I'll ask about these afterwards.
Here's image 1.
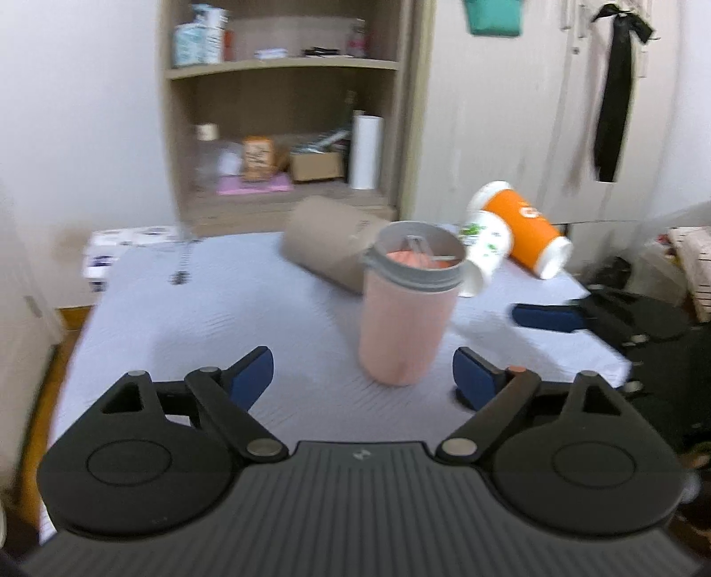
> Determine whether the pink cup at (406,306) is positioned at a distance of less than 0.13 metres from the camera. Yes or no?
no
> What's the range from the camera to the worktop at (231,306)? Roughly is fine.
roughly 0.30 metres
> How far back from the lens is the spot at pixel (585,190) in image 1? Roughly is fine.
roughly 0.81 metres
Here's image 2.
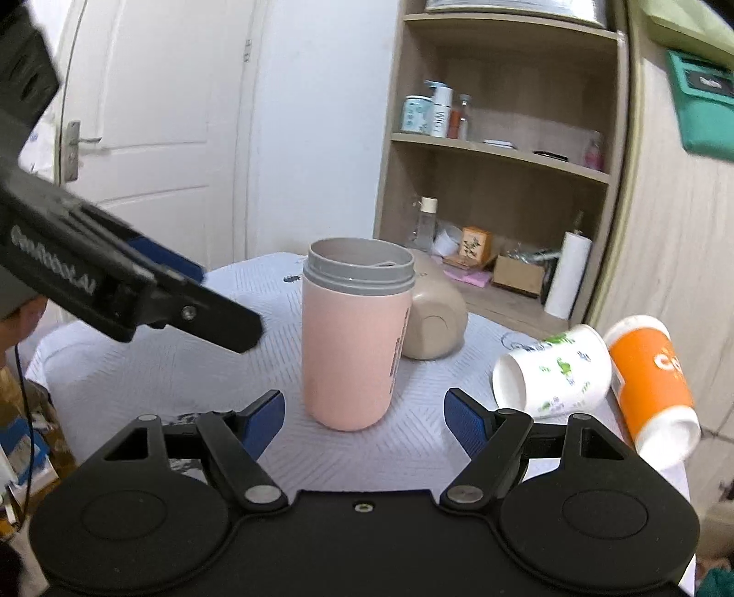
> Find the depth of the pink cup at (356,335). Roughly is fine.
roughly 0.17 metres
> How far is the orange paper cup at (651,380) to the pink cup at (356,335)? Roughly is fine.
roughly 0.25 metres
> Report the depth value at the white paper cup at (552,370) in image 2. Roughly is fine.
roughly 0.22 metres
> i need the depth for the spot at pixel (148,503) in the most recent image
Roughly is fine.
roughly 0.05 metres
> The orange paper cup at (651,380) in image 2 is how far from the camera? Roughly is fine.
roughly 0.20 metres
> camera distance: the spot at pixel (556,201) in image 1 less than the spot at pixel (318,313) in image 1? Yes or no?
no
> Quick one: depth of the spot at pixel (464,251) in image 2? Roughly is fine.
roughly 0.84 metres
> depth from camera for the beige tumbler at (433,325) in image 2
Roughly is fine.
roughly 0.28 metres
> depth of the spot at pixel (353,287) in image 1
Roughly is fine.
roughly 0.32 metres
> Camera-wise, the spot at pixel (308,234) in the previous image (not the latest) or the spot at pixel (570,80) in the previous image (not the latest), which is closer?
the spot at pixel (308,234) in the previous image (not the latest)
